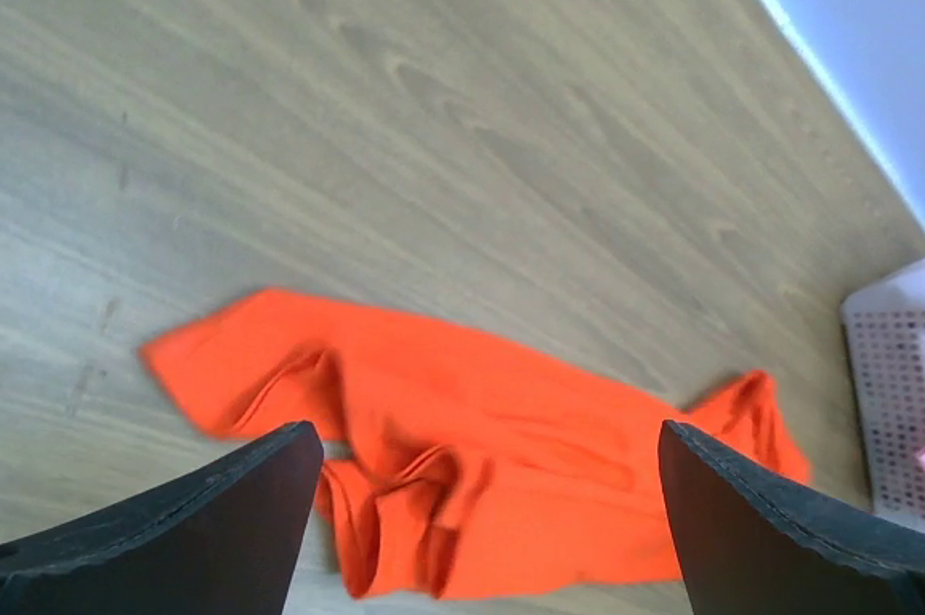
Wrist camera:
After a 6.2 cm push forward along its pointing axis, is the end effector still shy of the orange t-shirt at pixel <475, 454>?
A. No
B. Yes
B
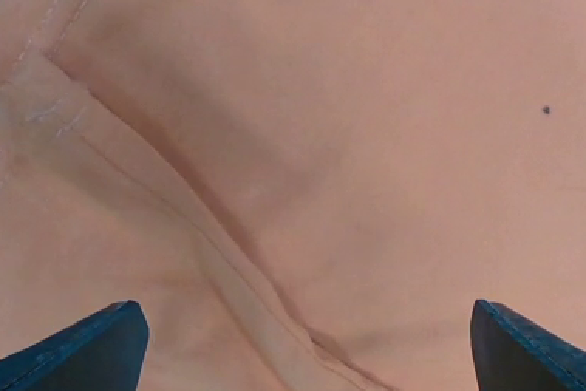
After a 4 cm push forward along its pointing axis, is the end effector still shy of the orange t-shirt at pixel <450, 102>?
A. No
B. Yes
B
